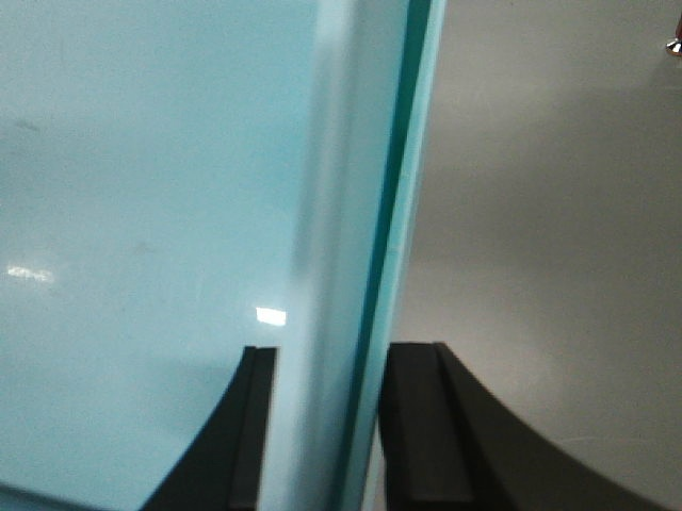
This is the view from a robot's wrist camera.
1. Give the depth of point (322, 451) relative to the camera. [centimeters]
Close to 10 cm.
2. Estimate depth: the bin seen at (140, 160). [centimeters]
Around 19 cm.
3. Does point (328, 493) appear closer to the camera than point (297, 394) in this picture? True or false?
False.
